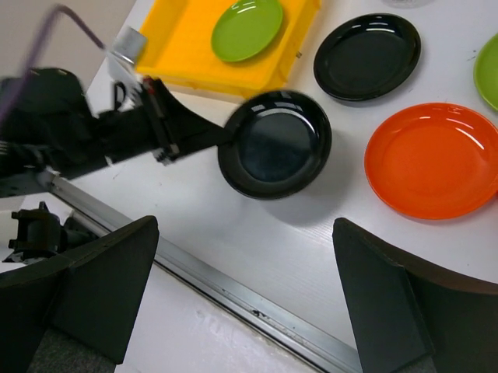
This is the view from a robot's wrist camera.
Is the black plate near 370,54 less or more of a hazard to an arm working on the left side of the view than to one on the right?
less
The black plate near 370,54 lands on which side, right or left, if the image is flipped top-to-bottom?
right
